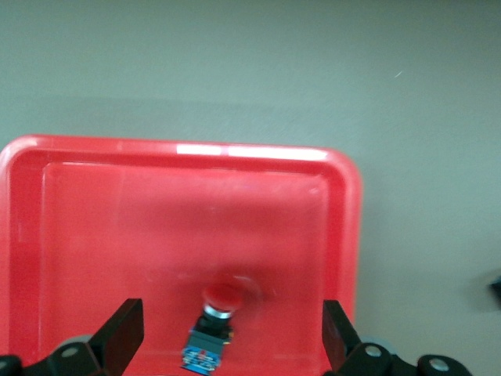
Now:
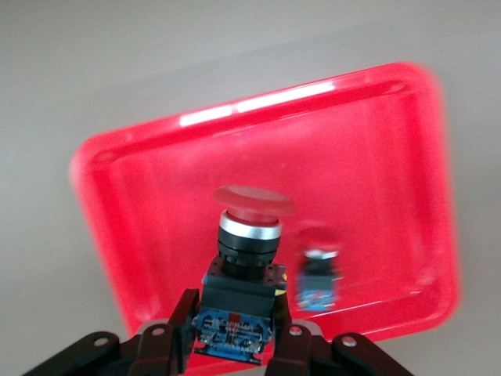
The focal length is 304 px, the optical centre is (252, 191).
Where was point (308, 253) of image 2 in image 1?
[206, 308]
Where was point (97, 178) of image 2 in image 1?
[21, 172]
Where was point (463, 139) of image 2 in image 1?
[385, 238]
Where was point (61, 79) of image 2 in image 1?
[24, 73]
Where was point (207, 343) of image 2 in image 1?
moved
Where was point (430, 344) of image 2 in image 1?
out of view
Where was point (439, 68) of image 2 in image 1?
[374, 166]
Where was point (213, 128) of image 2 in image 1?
[149, 158]
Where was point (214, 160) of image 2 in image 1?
[142, 189]
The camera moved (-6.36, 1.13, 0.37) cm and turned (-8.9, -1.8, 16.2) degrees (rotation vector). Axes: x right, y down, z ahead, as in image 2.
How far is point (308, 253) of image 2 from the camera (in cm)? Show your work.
Same point in image 1: (206, 308)
Lens distortion: small
With the camera's turn undone = (206, 308) rotated by (8.9, 1.8, -16.2) degrees = (244, 263)
Disparity in x = 244 - 308 = -64 px
Pixels from centre = 244 - 252 = -8 px
Depth = (focal length × move right - pixels from centre × move ahead) / disparity = (304 × (-6.36) - (-8) × 0.37) / (-64) = (-1933.44 - (-2.96)) / (-64) = -1930.48 / (-64) = 30.2 cm
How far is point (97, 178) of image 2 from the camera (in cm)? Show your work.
Same point in image 1: (21, 172)
Lens distortion: small
With the camera's turn undone = (21, 172) rotated by (8.9, 1.8, -16.2) degrees = (32, 189)
Disparity in x = 32 - 97 = -65 px
Pixels from centre = 32 - 252 = -220 px
Depth = (focal length × move right - pixels from centre × move ahead) / disparity = (304 × (-6.36) - (-220) × 0.37) / (-65) = (-1933.44 - (-81.4)) / (-65) = -1852.04 / (-65) = 28.5 cm
